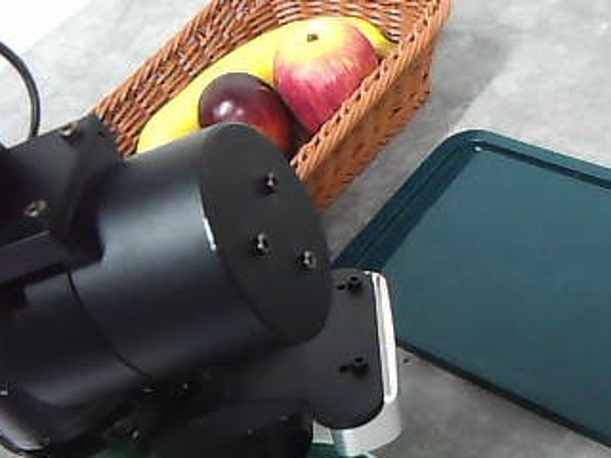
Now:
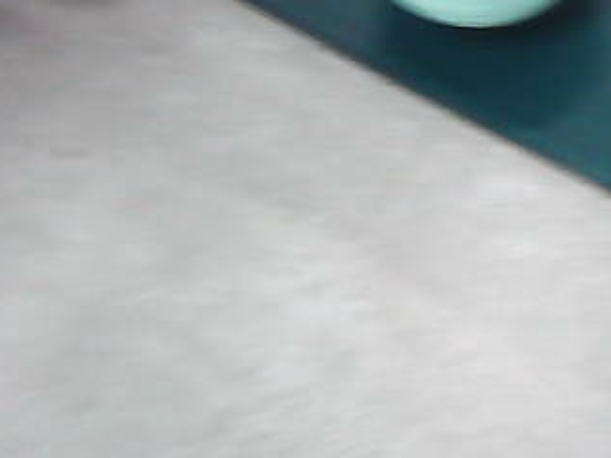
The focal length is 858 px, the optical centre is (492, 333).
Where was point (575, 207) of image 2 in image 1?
out of view
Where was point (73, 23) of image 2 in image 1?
hidden
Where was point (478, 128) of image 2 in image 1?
[546, 418]
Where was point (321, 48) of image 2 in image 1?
[415, 356]
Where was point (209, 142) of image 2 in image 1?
hidden
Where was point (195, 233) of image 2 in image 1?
out of view
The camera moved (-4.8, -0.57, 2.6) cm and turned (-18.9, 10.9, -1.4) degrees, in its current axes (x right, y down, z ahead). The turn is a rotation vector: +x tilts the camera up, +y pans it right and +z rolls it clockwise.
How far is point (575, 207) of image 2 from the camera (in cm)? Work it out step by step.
Match in image 1: out of view, so can't triangulate
Estimated depth ≈ 38.4 cm
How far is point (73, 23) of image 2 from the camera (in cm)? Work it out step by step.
Match in image 1: hidden, so can't triangulate
Estimated depth ≈ 42.3 cm
